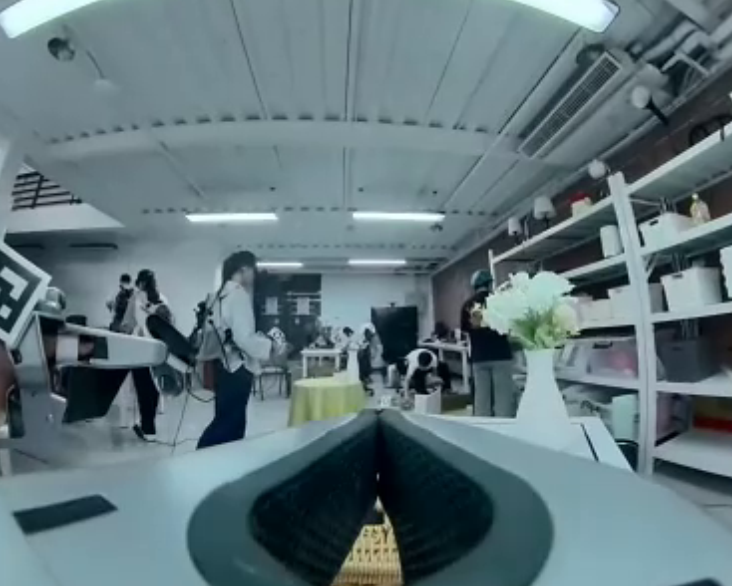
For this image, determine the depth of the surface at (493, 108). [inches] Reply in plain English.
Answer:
The camera is separated from the surface at (493, 108) by 89.6in.
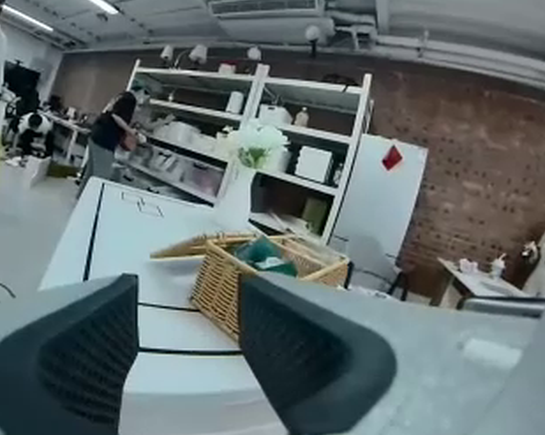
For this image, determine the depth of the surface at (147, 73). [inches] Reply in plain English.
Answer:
The camera is separated from the surface at (147, 73) by 113.9in.
